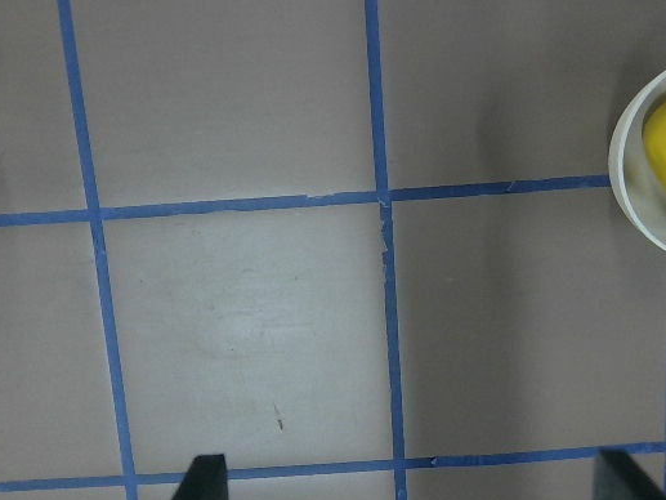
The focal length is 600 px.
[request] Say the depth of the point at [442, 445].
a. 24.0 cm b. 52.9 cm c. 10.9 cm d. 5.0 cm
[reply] b
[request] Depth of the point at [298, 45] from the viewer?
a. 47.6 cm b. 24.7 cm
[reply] a
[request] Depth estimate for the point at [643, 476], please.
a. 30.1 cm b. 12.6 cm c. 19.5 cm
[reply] b
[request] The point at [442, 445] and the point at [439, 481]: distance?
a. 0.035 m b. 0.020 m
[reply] a
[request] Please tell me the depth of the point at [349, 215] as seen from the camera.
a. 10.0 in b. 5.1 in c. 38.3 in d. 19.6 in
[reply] d
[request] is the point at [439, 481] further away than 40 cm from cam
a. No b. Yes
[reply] b
